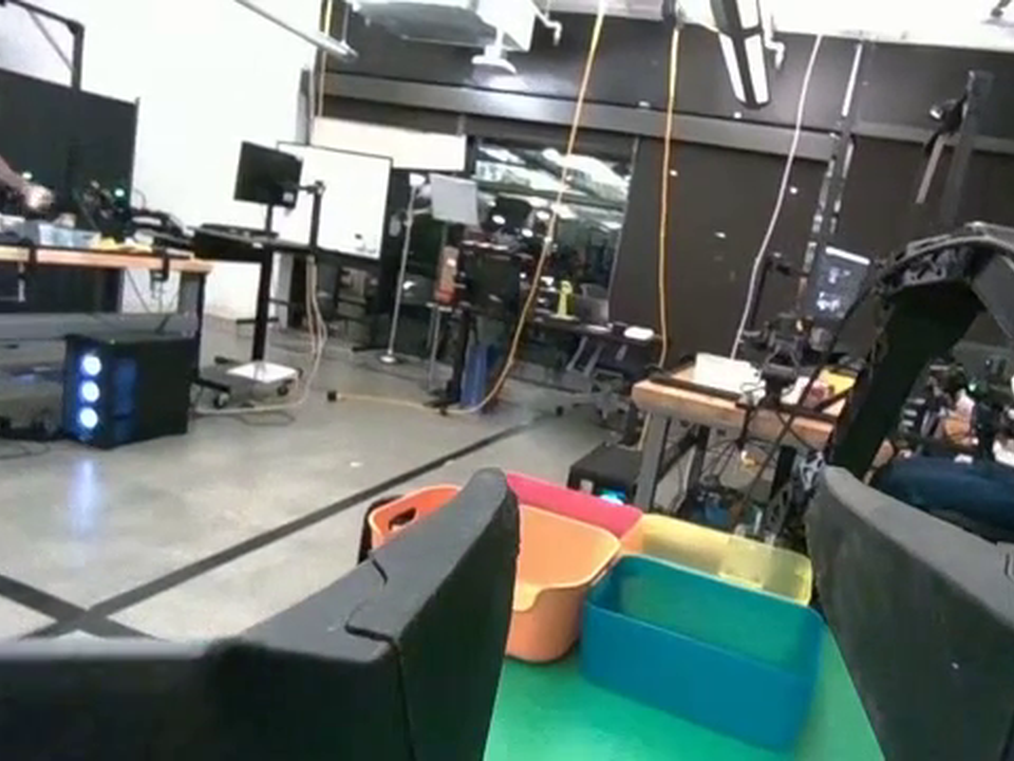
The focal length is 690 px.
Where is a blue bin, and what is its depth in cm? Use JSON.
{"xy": [702, 645], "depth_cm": 52.8}
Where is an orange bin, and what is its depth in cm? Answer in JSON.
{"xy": [571, 550], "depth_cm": 68.6}
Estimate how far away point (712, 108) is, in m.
4.628
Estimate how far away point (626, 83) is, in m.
4.798
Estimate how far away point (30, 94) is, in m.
3.468
